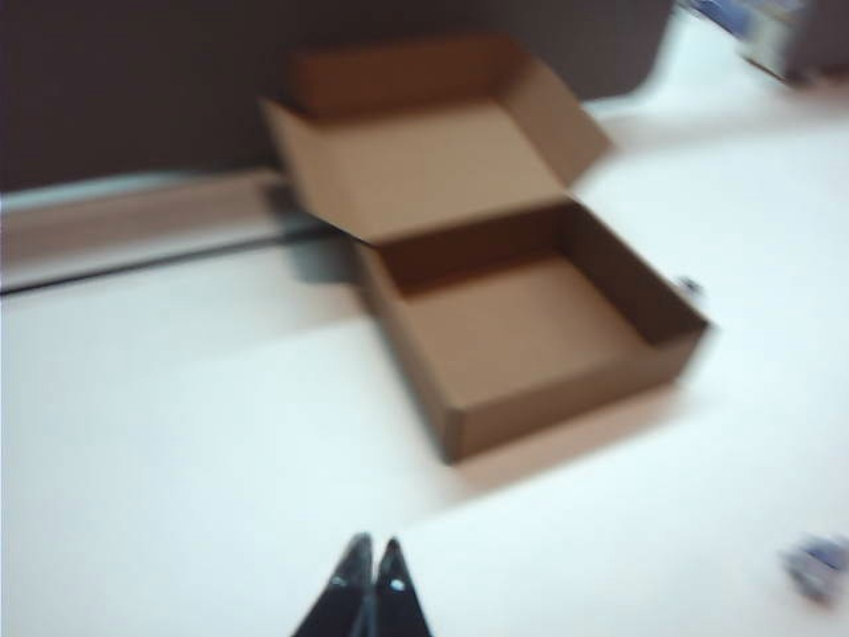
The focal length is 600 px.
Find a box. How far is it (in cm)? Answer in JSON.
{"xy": [531, 333], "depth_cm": 50.3}
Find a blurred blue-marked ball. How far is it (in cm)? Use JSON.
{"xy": [816, 569], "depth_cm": 36.5}
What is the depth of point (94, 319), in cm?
49.8
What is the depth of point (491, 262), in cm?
55.6
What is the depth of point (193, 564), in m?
0.36
